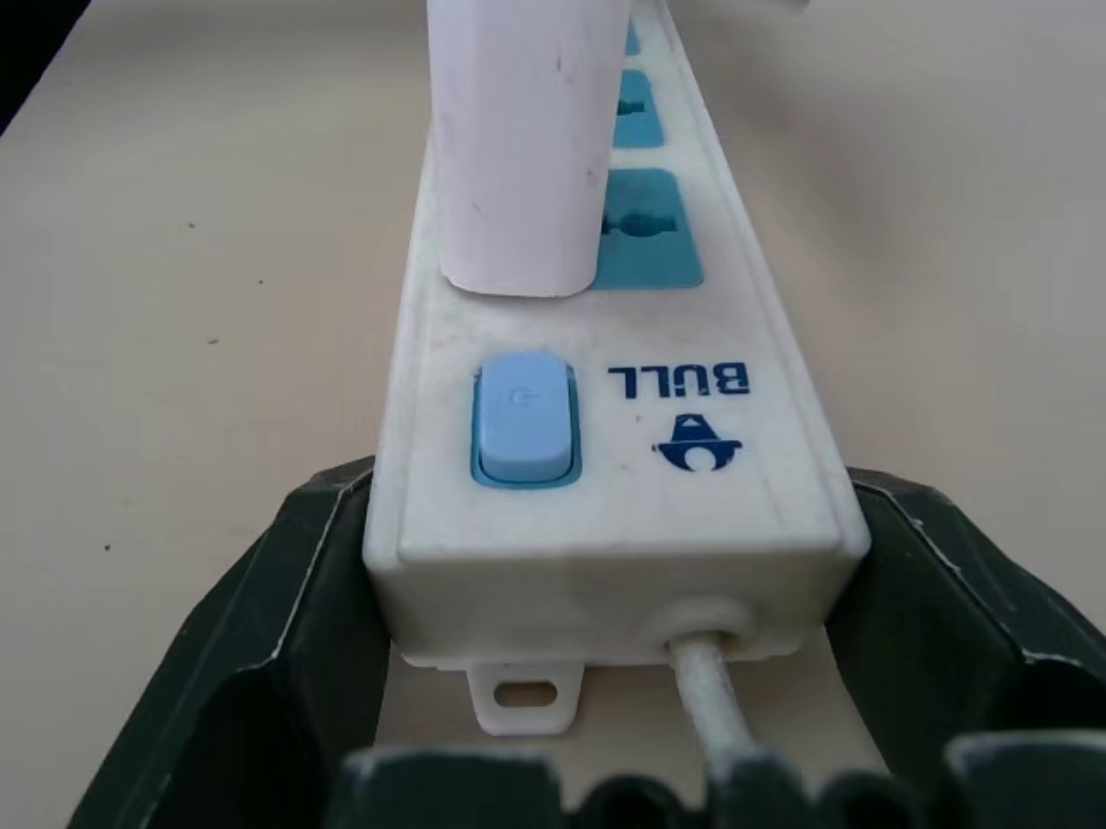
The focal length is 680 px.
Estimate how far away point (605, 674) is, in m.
0.101
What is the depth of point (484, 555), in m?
0.071
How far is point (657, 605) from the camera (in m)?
0.077
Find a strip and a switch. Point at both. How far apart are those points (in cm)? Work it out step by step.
Strip: at (690, 432), depth ≈ 8.1 cm
Switch: at (524, 422), depth ≈ 7.8 cm
Difference in the image plane ≈ 2.0 cm
Depth difference = 8.1 - 7.8 = 0.3 cm
Total distance = √(difference in the image plane² + depth difference²) = √(2.0² + 0.3²) = 2.0 cm
